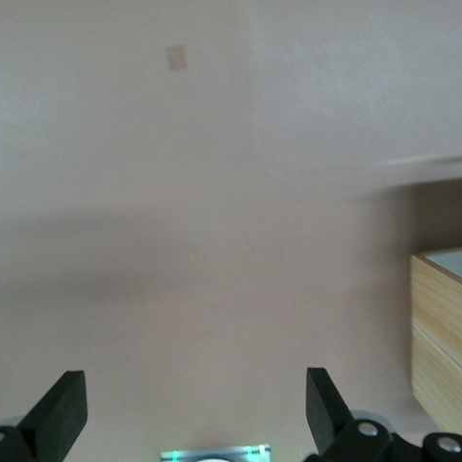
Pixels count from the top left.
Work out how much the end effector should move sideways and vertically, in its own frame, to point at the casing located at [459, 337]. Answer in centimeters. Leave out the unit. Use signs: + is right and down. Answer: 31.5, 9.5
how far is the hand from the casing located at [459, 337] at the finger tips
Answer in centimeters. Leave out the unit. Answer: 44.7
